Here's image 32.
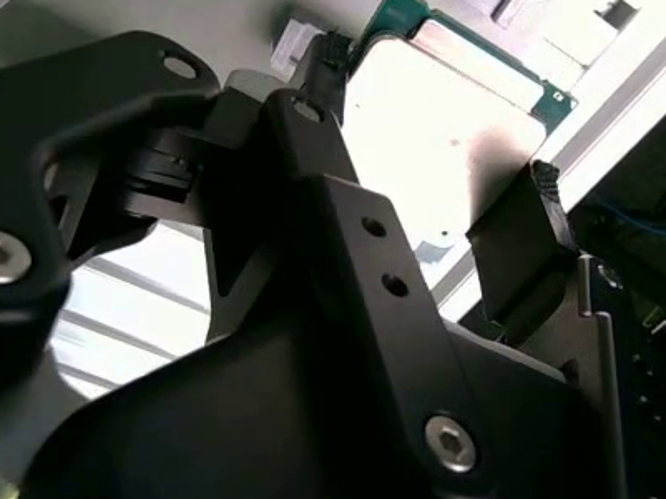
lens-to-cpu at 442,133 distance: 148 millimeters
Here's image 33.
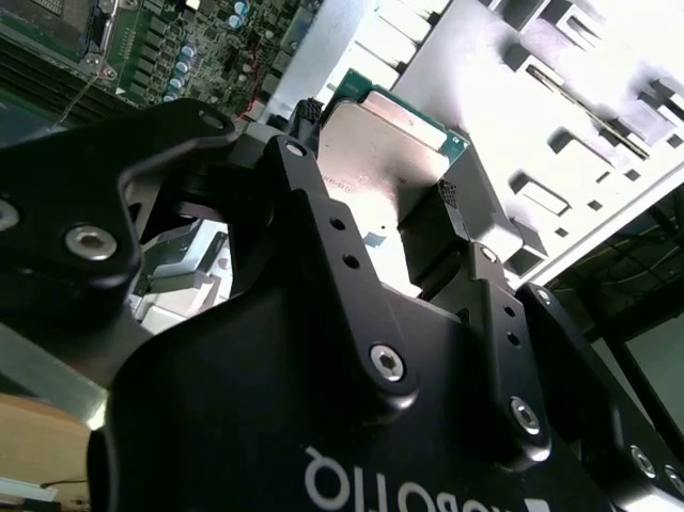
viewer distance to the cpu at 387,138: 143 millimeters
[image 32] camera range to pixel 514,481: 77 millimeters
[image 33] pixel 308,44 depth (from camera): 159 millimeters
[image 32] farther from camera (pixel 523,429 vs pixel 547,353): Pixel 547,353
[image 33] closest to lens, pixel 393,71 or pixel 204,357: Pixel 204,357
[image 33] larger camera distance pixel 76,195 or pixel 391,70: Pixel 391,70
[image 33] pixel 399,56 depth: 315 millimeters
